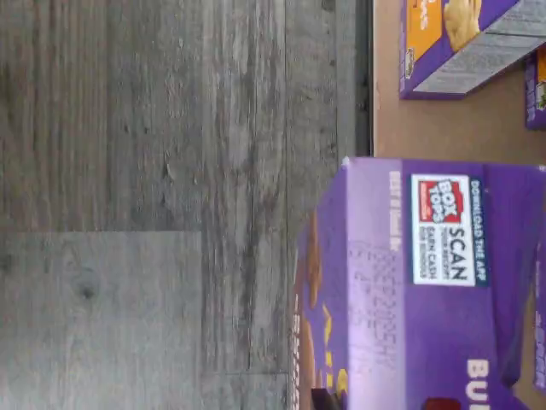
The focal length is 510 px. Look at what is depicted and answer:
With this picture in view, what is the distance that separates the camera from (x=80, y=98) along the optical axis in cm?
44.8

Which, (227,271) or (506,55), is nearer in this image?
(506,55)

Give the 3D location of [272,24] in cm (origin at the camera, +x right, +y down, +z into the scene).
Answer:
(-0.7, -17.3, 47.1)

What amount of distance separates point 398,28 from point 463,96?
7.5 cm

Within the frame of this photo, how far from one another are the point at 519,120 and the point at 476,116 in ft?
0.116

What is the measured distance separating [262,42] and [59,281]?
27.4 cm

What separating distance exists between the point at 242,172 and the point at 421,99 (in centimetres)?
16.3

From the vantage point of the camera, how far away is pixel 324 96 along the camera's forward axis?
472 mm

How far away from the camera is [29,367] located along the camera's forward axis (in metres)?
0.430

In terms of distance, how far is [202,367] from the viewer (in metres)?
0.446

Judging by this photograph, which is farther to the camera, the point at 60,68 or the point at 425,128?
the point at 60,68

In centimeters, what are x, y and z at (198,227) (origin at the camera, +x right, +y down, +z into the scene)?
(-7.2, 1.2, 45.3)

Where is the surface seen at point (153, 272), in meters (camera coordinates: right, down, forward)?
(-0.109, 0.051, 0.446)

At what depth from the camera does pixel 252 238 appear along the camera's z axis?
45.7cm

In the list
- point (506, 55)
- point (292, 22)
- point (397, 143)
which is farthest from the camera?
point (292, 22)

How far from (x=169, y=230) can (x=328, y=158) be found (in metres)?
0.157

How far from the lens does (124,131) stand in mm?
451

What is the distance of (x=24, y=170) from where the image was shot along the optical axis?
440 millimetres

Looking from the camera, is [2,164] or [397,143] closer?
[397,143]

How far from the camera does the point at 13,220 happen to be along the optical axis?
436mm

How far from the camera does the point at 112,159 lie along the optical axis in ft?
1.470

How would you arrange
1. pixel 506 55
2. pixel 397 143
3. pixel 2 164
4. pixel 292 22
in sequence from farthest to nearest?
pixel 292 22 > pixel 2 164 > pixel 397 143 > pixel 506 55

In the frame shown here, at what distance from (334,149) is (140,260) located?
0.199m
